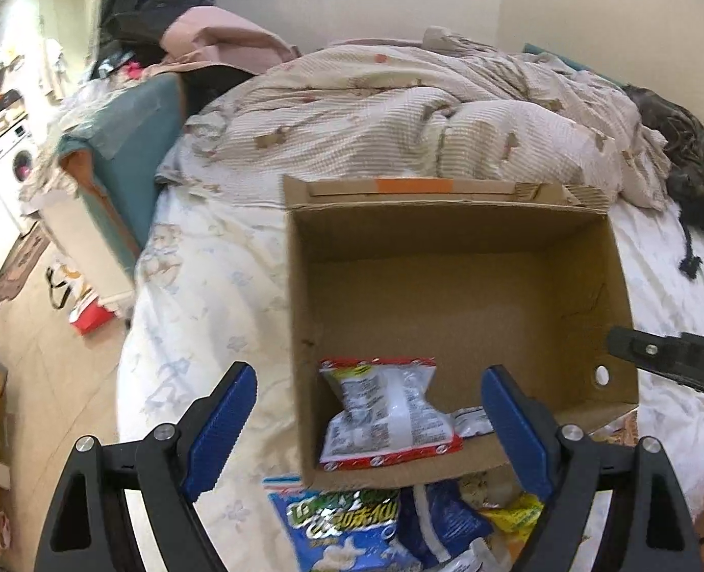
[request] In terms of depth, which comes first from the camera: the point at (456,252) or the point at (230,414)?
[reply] point at (230,414)
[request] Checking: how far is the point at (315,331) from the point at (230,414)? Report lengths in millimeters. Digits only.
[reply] 195
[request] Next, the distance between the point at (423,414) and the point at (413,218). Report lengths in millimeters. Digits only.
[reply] 143
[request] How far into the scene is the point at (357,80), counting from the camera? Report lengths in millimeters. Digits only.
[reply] 512
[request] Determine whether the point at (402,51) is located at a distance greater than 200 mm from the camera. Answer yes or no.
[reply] yes
